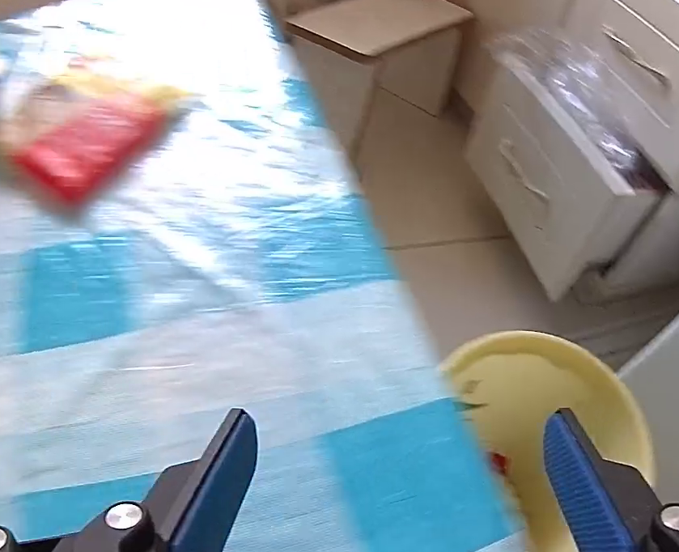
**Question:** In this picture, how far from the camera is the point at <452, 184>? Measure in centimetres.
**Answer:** 91.6

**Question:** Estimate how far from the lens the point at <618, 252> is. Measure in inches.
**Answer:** 25.5

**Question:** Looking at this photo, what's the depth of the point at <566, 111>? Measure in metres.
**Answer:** 0.591

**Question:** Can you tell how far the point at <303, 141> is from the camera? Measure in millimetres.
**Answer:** 263

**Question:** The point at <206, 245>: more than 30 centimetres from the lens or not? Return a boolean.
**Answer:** false

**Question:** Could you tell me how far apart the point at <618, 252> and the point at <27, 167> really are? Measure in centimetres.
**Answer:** 71.2

